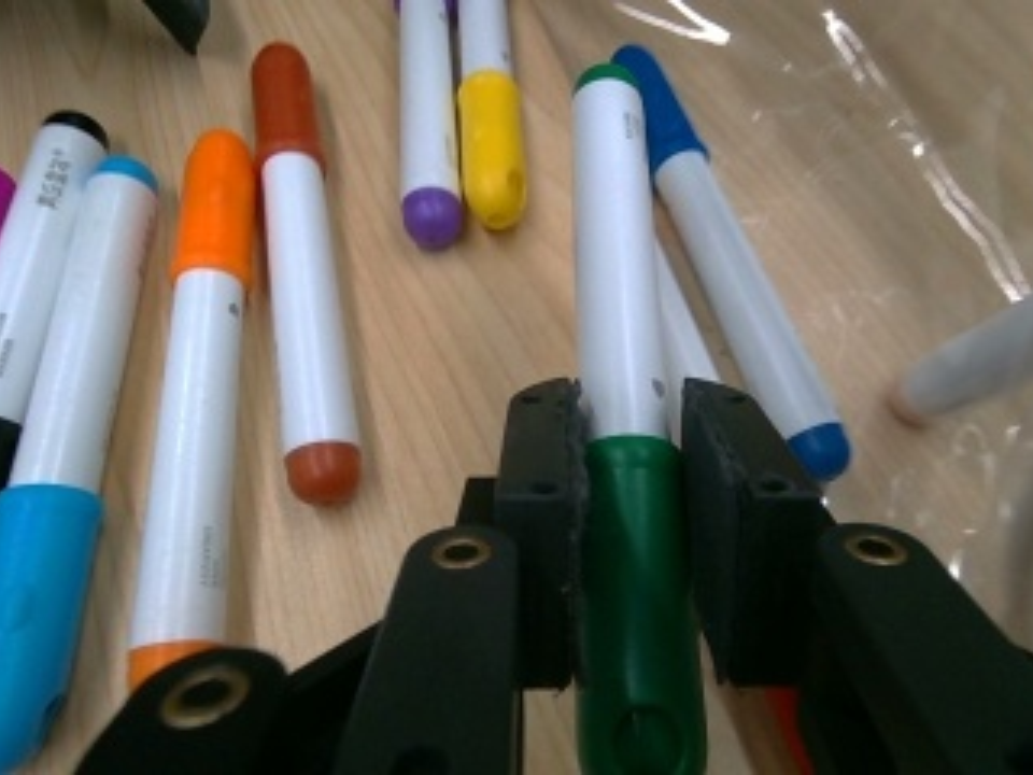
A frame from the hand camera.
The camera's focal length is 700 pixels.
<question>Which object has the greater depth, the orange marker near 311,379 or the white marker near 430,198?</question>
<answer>white marker</answer>
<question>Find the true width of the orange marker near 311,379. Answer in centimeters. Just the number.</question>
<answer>1.3</answer>
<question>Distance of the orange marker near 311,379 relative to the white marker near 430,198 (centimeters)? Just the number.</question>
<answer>5.5</answer>
